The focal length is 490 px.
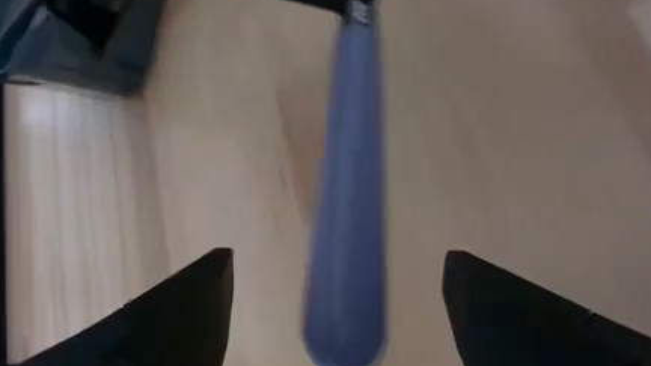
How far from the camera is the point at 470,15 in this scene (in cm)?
18.4

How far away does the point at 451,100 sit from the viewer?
185 millimetres

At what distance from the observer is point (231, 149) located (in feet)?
0.86

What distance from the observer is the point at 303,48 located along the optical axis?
9.36 inches

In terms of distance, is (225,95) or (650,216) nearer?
(650,216)

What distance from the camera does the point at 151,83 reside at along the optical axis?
32.5cm

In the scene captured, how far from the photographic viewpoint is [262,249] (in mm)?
235

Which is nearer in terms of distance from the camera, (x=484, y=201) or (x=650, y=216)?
(x=650, y=216)

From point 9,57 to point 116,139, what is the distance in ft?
0.27

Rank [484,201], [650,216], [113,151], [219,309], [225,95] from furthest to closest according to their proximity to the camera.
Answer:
[113,151]
[225,95]
[484,201]
[650,216]
[219,309]

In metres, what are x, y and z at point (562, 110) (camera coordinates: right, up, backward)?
(0.076, 0.023, -0.159)

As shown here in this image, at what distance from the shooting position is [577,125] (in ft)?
0.51

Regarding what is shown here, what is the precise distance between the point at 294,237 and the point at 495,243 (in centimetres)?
9.1

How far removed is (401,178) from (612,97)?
75 millimetres

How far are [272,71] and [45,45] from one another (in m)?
0.14

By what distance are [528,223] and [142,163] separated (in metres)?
0.25

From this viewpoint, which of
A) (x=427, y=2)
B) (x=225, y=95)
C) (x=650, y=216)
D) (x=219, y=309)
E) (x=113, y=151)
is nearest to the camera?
(x=219, y=309)

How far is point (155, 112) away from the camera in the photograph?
0.32 meters

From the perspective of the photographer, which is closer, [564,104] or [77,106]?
[564,104]

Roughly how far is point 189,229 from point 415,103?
5.96 inches

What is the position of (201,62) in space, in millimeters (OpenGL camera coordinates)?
(-75, 72, -292)

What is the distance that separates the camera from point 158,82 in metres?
0.32

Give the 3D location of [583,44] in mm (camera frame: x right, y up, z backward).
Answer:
(82, 44, -158)
